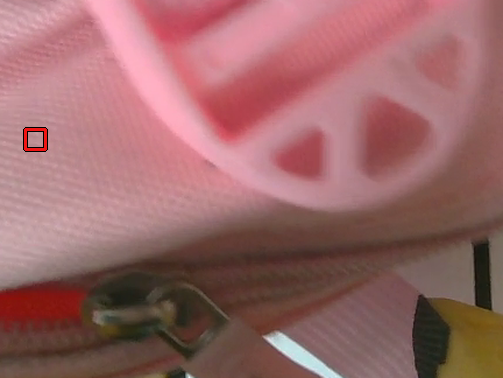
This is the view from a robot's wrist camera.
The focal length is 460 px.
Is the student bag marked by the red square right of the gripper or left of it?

left

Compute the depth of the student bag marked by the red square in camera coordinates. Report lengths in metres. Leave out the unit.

0.071

